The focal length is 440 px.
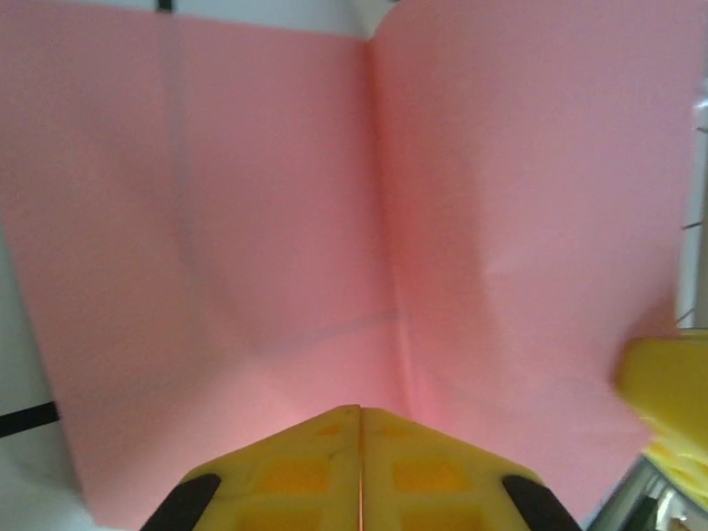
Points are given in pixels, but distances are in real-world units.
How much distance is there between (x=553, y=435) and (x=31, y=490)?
0.116 m

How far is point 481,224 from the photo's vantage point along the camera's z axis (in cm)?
10.4

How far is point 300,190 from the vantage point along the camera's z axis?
0.385ft

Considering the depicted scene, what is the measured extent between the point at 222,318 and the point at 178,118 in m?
0.046

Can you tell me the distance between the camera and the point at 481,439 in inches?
4.54

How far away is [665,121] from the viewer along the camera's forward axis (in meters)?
0.098

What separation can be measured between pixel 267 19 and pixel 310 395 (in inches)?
3.91

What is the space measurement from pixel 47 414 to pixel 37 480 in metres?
0.012

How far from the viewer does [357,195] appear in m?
0.132

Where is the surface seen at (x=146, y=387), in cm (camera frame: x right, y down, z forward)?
(-4.5, 2.6, 9.4)

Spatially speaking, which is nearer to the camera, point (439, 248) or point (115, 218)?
point (115, 218)

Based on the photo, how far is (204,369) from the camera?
10.3 cm

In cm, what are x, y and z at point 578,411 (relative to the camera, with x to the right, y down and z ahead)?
(5.7, 3.7, 11.1)

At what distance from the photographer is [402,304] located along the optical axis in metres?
0.145

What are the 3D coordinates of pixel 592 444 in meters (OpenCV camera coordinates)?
(0.061, 0.046, 0.112)

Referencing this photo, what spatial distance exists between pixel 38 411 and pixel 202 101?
7.0 centimetres

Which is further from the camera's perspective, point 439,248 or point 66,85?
point 439,248

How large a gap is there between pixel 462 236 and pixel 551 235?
0.066ft

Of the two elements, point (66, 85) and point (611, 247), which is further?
point (611, 247)

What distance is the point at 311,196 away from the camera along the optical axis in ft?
0.394

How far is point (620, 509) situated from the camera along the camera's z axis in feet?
1.310
